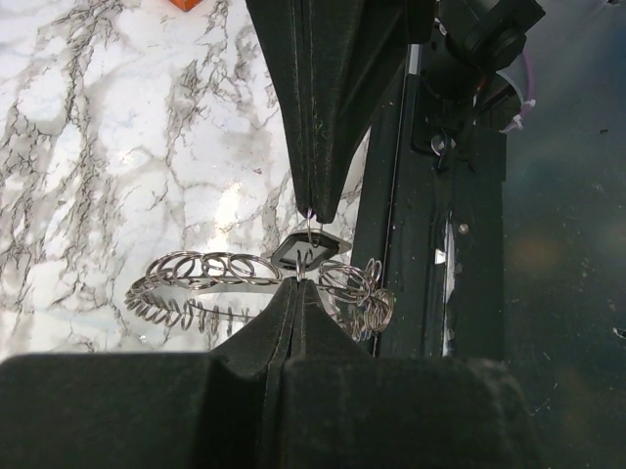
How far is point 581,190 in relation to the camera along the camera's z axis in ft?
1.466

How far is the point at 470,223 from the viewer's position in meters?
0.408

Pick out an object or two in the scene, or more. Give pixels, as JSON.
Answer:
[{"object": "keyring", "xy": [196, 269]}]

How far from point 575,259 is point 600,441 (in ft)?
0.583

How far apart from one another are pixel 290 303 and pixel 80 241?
30.3cm

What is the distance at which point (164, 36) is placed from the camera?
0.427 metres

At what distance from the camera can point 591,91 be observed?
0.504 metres

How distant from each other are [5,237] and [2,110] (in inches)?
5.24

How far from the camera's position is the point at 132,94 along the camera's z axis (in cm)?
39.6

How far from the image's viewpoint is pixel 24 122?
14.46 inches

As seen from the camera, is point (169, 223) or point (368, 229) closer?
point (169, 223)

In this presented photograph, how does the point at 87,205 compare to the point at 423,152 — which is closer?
the point at 87,205

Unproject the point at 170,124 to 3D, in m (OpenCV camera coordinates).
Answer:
(-0.149, -0.118, 0.392)

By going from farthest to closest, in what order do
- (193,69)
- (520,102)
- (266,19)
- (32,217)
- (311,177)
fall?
1. (520,102)
2. (193,69)
3. (32,217)
4. (311,177)
5. (266,19)

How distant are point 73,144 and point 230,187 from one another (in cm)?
15.6

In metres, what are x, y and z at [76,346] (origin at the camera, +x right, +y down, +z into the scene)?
(-0.196, 0.088, 0.311)

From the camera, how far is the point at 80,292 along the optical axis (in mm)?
325

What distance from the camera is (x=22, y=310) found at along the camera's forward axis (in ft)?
1.028
